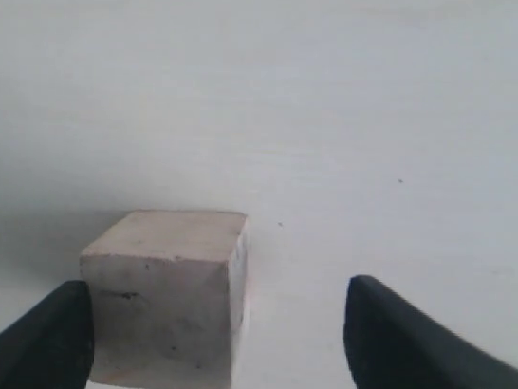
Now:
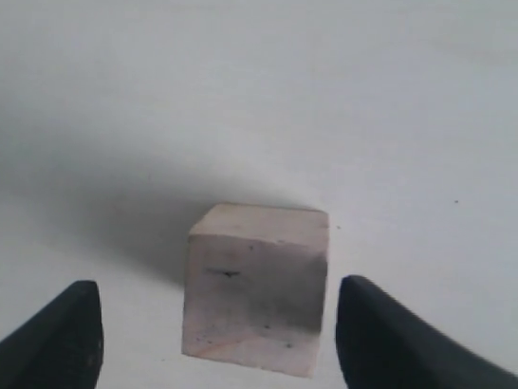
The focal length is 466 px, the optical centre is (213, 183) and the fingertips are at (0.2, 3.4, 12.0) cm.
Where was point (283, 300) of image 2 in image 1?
[186, 319]
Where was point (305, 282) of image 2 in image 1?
[206, 299]
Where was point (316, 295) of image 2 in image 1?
[220, 313]
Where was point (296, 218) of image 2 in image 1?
[209, 225]
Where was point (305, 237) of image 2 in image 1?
[208, 249]
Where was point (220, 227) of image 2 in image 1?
[119, 243]
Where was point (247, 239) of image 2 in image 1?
[141, 257]
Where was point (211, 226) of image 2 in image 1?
[108, 243]
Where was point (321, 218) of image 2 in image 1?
[235, 223]
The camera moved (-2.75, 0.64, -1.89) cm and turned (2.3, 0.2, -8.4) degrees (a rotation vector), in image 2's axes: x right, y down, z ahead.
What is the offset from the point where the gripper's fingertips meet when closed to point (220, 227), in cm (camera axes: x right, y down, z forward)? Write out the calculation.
Match in image 1: (119, 243)
Lens distortion: small
With the camera's turn undone = (119, 243) rotated by (-2.3, -0.2, 8.4) degrees = (108, 247)
Shift in x = 108 - 220 = -112 px
Pixels from centre = 108 - 213 = -105 px
Depth = (focal length * move right - pixels from centre * move ahead) / shift = (466 * (-2.75) - (-105) * (-1.89)) / (-112) = (-1281.5 - 198.45) / (-112) = -1479.95 / (-112) = 13.2 cm
Right of the camera = (x - centre x) * depth / focal length = (220 - 213) * 13.2 / 466 = 0.2 cm
Down from the camera = (y - centre y) * depth / focal length = (227 - 183) * 13.2 / 466 = 1.2 cm
From the fingertips = (right, down, depth) - fingertips = (0.2, 1.2, 13.2) - (0.2, 3.4, 12.0) = (0.0, -2.2, 1.2) cm
If I closed now, would that point be between the fingertips? no
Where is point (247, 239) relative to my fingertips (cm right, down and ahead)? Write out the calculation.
Match in image 1: (141, 257)
Lens distortion: small
With the camera's turn undone = (141, 257) rotated by (-2.3, -0.2, 8.4) degrees = (127, 265)
Shift in x = 127 - 247 = -120 px
Pixels from centre = 127 - 213 = -86 px
Depth = (focal length * move right - pixels from centre * move ahead) / shift = (466 * (-2.75) - (-86) * (-1.89)) / (-120) = (-1281.5 - 162.54) / (-120) = -1444.04 / (-120) = 12.0 cm
Right of the camera = (x - centre x) * depth / focal length = (247 - 213) * 12.0 / 466 = 0.9 cm
Down from the camera = (y - centre y) * depth / focal length = (239 - 183) * 12.0 / 466 = 1.4 cm
From the fingertips = (right, down, depth) - fingertips = (0.9, 1.4, 12.0) - (0.2, 3.4, 12.0) = (0.7, -2.0, 0.0) cm
If I closed now, would that point be between the fingertips? no
